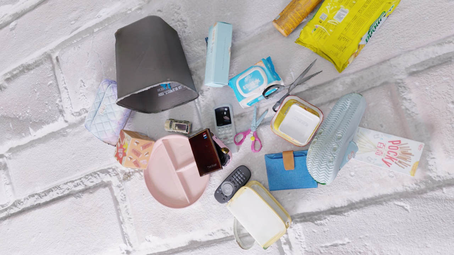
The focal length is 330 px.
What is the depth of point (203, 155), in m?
0.916
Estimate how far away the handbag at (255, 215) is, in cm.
90.6
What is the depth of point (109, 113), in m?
1.021
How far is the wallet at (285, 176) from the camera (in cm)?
87.6
